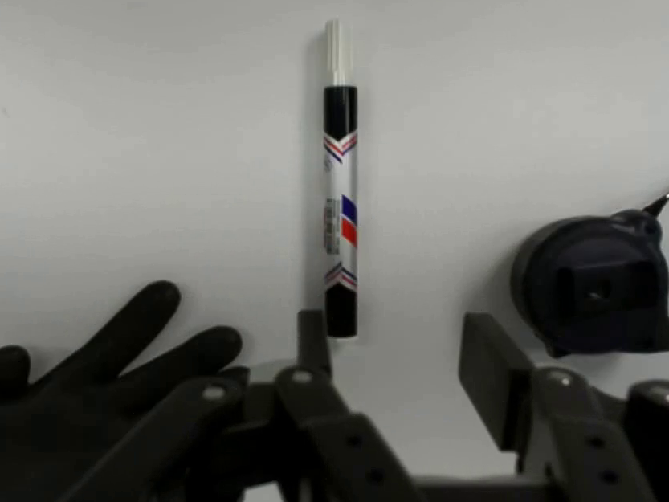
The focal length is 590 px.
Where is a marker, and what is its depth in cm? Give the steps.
Location: (340, 92)
Opposite edges: (340, 26), (340, 338)
Span in the image = 338 - 26 = 312 px
Actual span ~ 14.0 cm
Distance = focal length * actual span / span in the image = 590 * 14.0 / 312 = 26.5 cm
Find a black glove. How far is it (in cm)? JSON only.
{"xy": [36, 430], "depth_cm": 27.7}
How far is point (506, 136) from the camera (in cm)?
26.5
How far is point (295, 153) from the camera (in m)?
0.27
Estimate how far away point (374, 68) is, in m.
0.26
